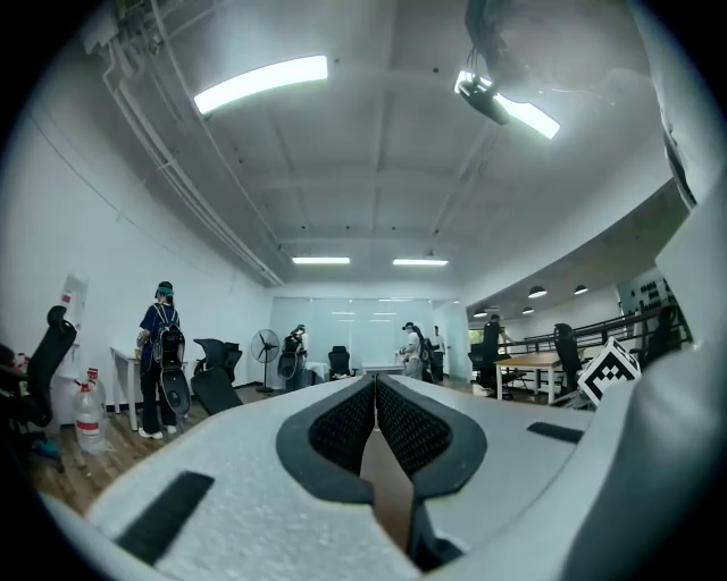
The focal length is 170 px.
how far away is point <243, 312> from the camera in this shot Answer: 341 cm.
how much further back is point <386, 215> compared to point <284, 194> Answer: 62 cm.
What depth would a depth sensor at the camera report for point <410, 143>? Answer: 204 cm.
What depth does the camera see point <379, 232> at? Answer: 392 cm.
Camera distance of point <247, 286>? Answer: 358 cm.
